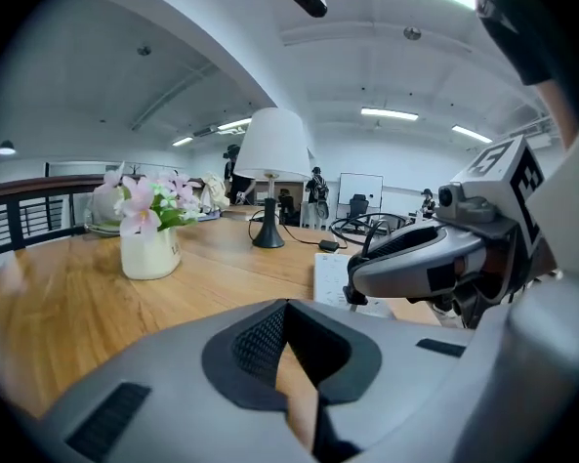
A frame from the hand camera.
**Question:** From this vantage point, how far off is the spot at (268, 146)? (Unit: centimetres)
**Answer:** That's 29.4 centimetres.

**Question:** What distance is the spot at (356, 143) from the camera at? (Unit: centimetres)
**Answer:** The camera is 353.3 centimetres from the spot at (356, 143).

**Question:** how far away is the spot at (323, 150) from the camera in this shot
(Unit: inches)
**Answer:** Roughly 151.8 inches.

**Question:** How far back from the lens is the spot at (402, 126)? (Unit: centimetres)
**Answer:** Maybe 285.0 centimetres.

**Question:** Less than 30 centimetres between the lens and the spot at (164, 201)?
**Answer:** yes

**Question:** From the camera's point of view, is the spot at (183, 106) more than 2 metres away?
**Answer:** yes

